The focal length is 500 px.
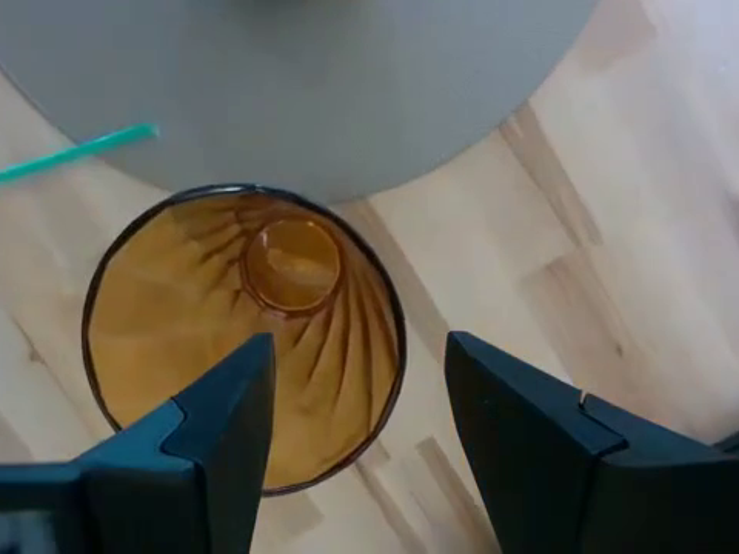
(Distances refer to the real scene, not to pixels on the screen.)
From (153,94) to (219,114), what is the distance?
38 mm

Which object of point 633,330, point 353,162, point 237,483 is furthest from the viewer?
point 633,330

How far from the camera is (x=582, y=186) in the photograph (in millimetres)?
287

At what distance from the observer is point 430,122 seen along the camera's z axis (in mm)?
274

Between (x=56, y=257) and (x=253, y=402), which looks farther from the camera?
(x=56, y=257)

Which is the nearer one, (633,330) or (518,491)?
(518,491)

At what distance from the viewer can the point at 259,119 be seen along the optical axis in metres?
0.269

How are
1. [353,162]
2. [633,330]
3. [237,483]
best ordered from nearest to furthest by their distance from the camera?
[237,483] → [353,162] → [633,330]

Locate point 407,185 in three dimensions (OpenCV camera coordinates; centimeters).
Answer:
(2.0, -5.1, 28.1)

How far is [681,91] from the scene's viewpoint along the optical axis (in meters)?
0.280

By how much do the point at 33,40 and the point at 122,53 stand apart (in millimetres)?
50

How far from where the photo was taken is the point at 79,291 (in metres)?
0.282

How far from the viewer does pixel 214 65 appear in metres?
0.264

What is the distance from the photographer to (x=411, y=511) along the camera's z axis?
31.6 cm

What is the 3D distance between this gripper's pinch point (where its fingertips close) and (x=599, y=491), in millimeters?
55

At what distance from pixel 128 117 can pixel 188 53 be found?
1.92 inches

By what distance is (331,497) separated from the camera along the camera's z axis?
31.1cm

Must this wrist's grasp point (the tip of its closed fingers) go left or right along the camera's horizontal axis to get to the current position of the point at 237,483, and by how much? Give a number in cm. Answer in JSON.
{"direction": "left", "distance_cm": 2.0}

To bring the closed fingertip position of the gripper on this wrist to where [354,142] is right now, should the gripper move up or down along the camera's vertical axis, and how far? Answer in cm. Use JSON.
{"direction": "up", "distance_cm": 9.1}

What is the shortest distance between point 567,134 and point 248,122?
17.4 centimetres

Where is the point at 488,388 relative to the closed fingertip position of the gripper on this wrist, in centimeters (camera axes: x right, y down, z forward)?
(2.0, 0.1, -2.2)

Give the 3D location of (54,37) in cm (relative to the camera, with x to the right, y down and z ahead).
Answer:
(-17.2, -13.1, 25.6)

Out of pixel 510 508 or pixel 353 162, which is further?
pixel 353 162

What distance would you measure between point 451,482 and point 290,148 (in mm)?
222

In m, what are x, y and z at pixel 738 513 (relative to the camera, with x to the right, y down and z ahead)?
(0.031, 0.020, 0.045)

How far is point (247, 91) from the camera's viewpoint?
267mm

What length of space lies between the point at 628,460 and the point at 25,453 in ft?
1.158
